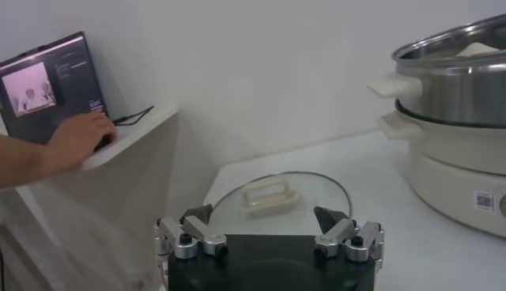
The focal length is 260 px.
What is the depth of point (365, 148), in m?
0.599
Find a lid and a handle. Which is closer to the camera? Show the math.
Lid: at (267, 207), depth ≈ 45.6 cm
Handle: at (398, 127), depth ≈ 35.1 cm
Compare the depths: 35.1 < 45.6
Closer to the camera: handle
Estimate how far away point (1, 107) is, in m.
0.775
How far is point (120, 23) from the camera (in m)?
0.669
